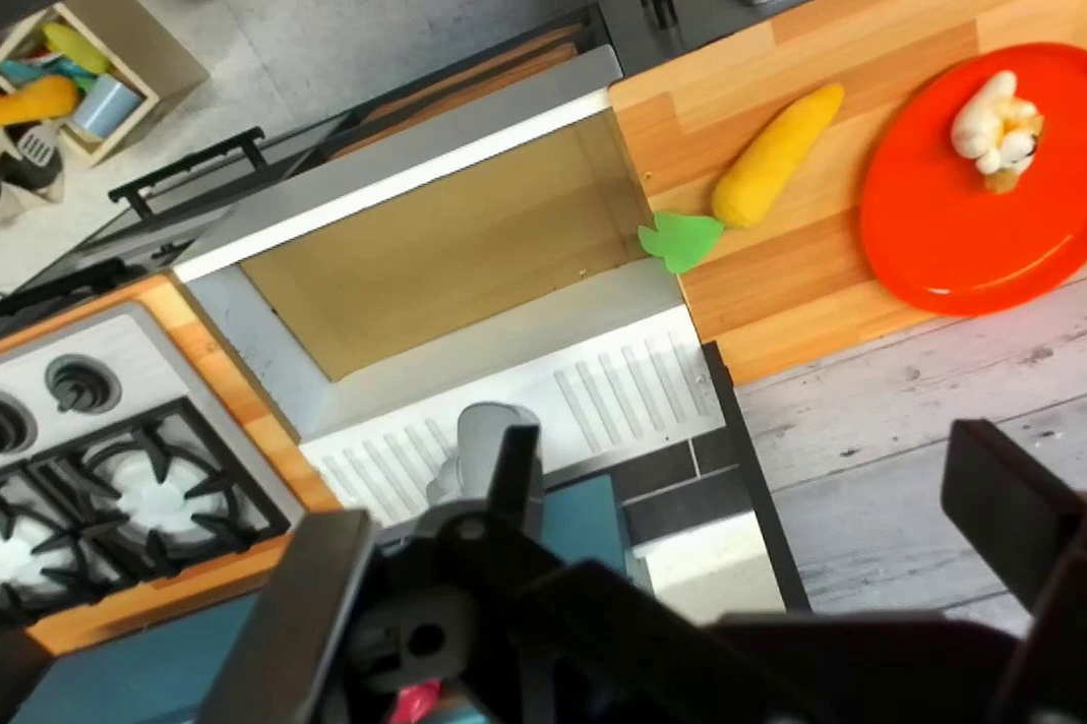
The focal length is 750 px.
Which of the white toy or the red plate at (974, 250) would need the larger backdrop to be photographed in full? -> the red plate
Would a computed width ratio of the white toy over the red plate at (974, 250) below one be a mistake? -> no
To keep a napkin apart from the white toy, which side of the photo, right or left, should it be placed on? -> left
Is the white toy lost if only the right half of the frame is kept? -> no
